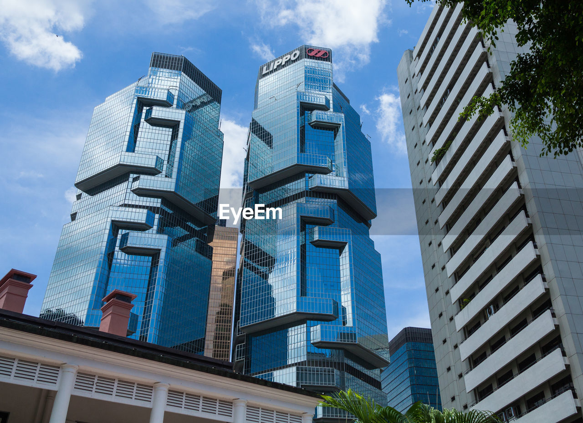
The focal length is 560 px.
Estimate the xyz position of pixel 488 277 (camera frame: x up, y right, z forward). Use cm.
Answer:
(-646, 1940, 5481)

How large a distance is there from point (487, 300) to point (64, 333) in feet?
138

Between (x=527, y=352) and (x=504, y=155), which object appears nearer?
(x=527, y=352)

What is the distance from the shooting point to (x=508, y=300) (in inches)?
1954

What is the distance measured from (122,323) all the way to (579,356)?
3175cm

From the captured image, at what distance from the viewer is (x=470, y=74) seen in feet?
205

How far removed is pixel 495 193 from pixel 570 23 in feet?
125

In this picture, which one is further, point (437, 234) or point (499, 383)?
point (437, 234)

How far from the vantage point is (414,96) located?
79312 mm

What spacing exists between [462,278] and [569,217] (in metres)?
13.0

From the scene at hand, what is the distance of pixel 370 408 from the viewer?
18516mm

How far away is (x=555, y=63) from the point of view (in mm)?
19469

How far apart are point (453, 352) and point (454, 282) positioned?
24.3 feet

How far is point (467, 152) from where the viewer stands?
60250 mm

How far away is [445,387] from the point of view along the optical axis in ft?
192

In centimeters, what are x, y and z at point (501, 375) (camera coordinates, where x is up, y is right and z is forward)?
(-1468, 1877, 4969)

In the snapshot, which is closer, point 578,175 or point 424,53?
point 578,175

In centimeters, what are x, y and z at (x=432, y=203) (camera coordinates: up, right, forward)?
(94, 1711, 6731)

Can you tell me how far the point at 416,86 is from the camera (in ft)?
260

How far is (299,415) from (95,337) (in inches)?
443

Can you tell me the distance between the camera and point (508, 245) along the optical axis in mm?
49969

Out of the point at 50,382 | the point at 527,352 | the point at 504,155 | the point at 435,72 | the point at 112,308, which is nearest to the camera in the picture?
the point at 50,382

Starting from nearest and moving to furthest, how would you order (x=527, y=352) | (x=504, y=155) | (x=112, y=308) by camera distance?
(x=112, y=308), (x=527, y=352), (x=504, y=155)
